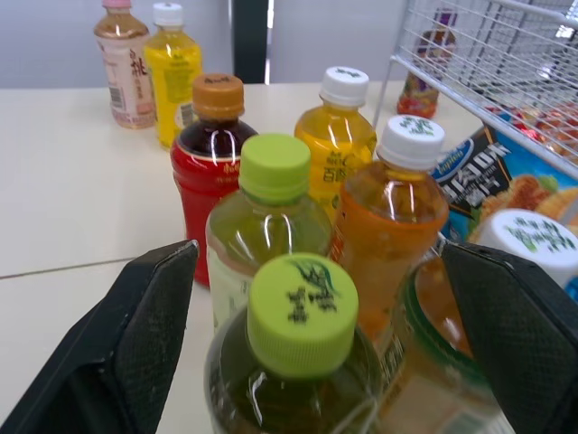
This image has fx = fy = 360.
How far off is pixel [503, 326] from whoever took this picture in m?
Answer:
0.073 metres
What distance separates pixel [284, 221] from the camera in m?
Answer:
0.153 metres
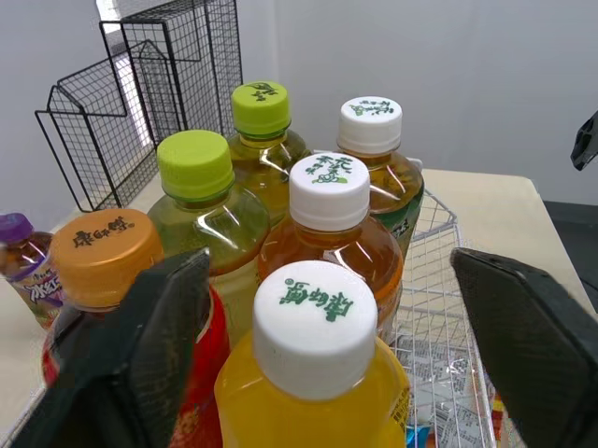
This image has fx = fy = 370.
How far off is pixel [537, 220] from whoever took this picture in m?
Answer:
0.571 metres
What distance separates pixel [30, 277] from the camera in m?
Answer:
0.376 metres
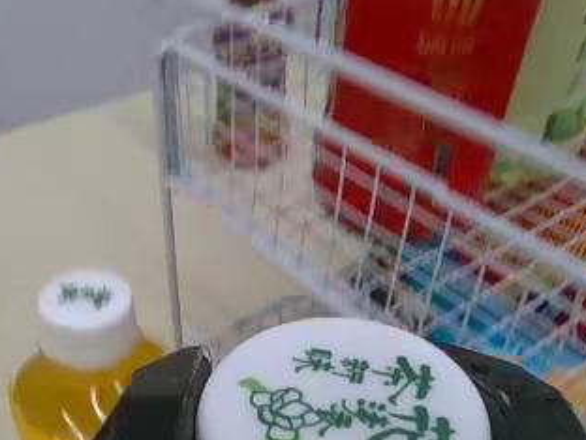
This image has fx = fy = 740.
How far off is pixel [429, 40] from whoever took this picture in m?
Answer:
0.210 metres
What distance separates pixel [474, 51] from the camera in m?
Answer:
0.210 metres
